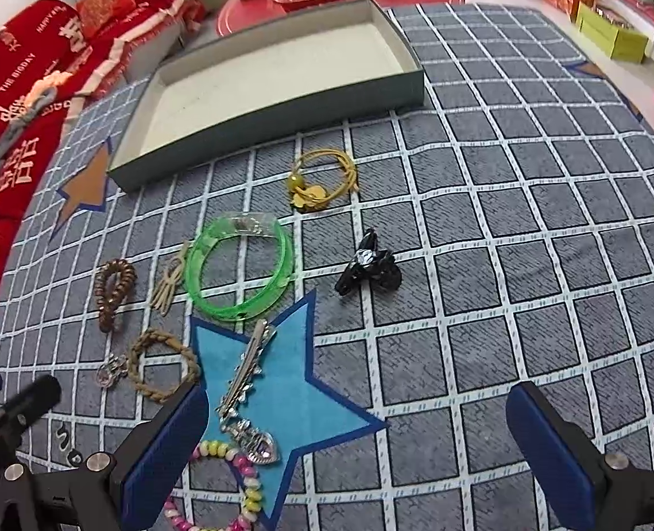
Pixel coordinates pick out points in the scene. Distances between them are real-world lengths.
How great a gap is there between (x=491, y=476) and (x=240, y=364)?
14.8 cm

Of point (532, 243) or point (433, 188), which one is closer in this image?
point (532, 243)

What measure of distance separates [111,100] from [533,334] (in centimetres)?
62.5

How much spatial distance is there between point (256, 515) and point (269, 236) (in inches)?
6.77

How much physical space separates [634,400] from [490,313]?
106 millimetres

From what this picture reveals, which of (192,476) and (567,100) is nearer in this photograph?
(192,476)

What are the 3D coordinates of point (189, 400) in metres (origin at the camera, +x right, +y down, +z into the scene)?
(-0.040, 0.038, 0.090)

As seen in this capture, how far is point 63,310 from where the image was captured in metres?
0.259

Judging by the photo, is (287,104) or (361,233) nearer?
(361,233)

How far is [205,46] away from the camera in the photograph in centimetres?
37.0

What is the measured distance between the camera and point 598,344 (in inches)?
5.95

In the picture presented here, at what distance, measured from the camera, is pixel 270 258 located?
226mm

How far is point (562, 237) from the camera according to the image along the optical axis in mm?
186

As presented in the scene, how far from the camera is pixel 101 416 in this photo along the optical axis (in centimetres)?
20.1

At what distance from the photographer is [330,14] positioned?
1.163 feet

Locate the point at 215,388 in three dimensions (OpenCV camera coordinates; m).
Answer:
(-0.067, 0.071, 0.193)

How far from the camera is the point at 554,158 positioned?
214 mm

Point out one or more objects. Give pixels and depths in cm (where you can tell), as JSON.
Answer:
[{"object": "spiky silver hair clip", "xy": [245, 382], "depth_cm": 18.7}, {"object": "pastel bead bracelet", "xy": [219, 496]}, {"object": "translucent green bangle", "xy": [239, 270]}, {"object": "shallow grey box", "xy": [274, 66], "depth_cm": 34.4}]
